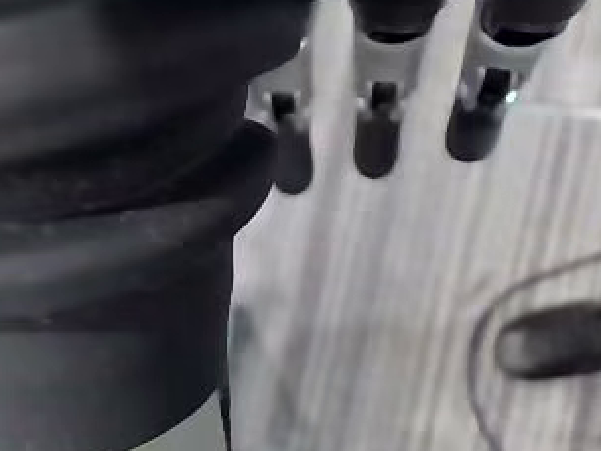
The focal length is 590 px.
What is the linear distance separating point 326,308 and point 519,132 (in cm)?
27.9

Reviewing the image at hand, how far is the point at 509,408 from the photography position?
0.583 metres

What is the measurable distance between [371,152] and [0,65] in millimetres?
159

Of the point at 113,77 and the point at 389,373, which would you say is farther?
the point at 389,373

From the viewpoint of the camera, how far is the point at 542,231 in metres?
0.591

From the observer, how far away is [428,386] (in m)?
0.611

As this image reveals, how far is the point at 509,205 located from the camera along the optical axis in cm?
60.4

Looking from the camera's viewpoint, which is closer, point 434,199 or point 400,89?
point 400,89

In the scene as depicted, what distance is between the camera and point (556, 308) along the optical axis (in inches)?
22.75

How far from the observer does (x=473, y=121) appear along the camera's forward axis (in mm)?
179

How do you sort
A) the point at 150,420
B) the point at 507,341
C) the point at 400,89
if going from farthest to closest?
the point at 507,341 → the point at 400,89 → the point at 150,420

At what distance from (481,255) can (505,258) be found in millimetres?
24

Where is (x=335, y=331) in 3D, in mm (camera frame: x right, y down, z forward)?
(39, 116, 650)

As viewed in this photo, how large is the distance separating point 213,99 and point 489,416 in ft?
1.980

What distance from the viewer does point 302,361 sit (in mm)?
660

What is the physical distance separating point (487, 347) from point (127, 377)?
582 millimetres

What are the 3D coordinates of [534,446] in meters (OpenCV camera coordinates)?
(0.231, 0.218, 0.571)

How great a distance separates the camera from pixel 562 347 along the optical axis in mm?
568

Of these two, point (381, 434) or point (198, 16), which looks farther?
point (381, 434)

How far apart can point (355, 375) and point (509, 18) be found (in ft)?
1.827

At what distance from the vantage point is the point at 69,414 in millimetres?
65

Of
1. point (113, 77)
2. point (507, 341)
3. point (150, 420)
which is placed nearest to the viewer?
point (113, 77)

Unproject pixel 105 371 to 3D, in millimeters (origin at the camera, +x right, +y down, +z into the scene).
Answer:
(-20, 15, 63)
